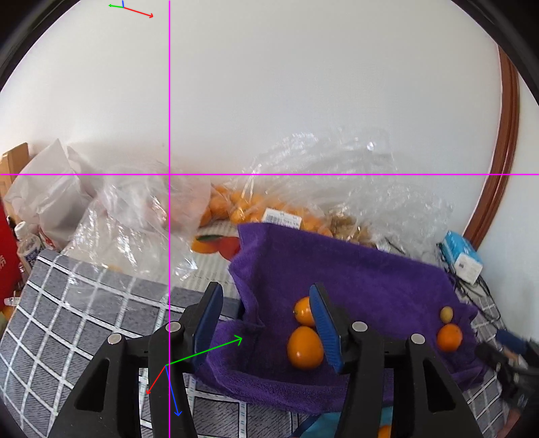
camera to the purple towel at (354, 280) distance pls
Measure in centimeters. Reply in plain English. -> Around 26.2 cm.
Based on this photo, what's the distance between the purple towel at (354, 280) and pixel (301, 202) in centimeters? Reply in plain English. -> Roughly 14.8 cm.
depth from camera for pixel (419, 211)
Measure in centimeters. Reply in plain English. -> Around 32.2 cm.
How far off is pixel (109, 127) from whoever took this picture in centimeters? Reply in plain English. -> I'd estimate 31.3 cm.
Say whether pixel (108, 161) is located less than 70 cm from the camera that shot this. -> yes
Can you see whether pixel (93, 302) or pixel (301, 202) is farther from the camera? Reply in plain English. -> I'd go with pixel (301, 202).
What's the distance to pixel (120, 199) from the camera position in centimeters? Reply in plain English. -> Looks like 21.9 cm.
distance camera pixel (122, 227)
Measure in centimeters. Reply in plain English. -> Close to 20.8 cm.
